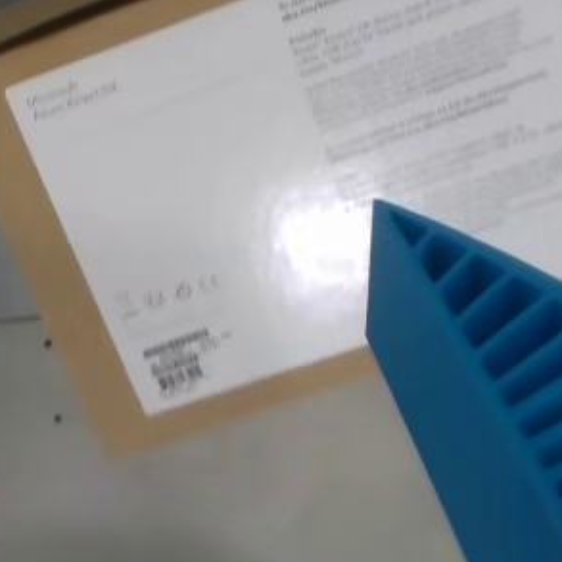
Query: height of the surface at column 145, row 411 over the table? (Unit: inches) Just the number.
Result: 2.5
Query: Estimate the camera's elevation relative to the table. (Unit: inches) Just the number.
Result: 16.0
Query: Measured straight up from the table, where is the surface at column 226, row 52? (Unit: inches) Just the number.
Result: 2.4
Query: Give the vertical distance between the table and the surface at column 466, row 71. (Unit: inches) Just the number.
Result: 2.4
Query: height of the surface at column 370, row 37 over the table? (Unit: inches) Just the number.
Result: 2.4
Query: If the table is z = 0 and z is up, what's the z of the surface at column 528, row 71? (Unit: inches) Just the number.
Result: 2.4
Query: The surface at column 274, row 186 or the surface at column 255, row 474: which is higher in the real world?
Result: surface at column 274, row 186
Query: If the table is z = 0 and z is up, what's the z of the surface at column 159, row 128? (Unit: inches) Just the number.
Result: 2.4
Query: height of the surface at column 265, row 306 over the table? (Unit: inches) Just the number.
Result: 2.5
